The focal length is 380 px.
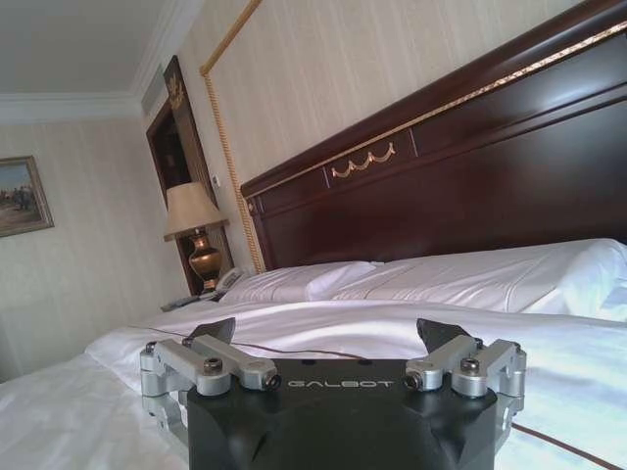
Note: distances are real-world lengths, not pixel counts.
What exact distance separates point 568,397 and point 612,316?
424 millimetres

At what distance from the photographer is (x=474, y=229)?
1172 mm

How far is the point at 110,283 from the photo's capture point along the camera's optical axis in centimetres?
332.3

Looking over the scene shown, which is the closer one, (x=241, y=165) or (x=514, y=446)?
(x=514, y=446)

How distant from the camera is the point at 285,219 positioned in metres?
1.986

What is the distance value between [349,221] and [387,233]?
0.206 metres

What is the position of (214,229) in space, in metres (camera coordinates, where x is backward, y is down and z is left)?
(-2.708, -0.057, 0.673)

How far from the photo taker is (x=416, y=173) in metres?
1.287

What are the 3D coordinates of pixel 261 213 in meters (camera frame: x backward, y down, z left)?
(-2.170, -0.134, 0.273)

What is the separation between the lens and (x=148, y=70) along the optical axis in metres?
3.192

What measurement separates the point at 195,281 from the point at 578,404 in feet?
11.660

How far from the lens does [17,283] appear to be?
2.958 meters

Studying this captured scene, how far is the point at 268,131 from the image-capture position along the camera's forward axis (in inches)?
79.00

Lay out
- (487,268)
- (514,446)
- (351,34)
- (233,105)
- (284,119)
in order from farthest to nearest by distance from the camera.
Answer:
1. (233,105)
2. (284,119)
3. (351,34)
4. (487,268)
5. (514,446)

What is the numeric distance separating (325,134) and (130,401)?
49.08 inches

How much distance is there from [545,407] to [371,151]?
1.175 m

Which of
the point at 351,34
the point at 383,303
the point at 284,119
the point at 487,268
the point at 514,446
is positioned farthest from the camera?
the point at 284,119

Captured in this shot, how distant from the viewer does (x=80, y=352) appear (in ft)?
10.331

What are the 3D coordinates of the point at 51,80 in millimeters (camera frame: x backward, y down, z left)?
(-3010, -1243, 2043)

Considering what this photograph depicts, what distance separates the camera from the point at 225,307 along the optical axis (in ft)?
3.903

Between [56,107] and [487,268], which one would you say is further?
[56,107]

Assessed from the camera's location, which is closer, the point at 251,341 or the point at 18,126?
the point at 251,341

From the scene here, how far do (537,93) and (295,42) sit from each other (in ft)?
3.565
